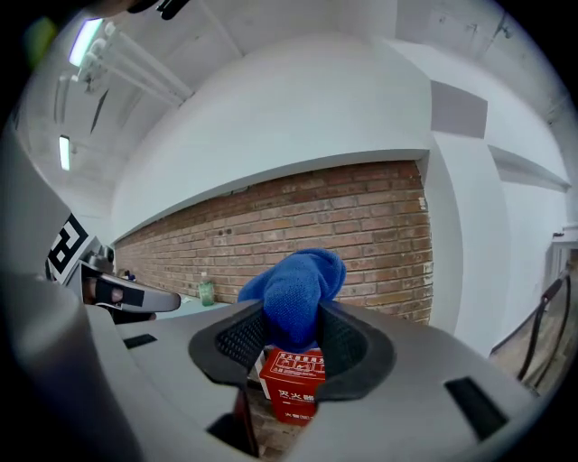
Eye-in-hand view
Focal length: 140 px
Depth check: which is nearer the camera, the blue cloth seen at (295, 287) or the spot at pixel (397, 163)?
blue cloth seen at (295, 287)

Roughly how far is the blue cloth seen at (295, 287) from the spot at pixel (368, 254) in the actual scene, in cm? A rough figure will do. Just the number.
60

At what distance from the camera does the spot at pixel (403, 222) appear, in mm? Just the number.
541

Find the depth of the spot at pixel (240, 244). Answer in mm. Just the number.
758

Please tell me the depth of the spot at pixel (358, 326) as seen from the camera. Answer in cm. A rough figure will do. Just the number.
6

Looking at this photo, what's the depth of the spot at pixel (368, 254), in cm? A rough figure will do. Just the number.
58

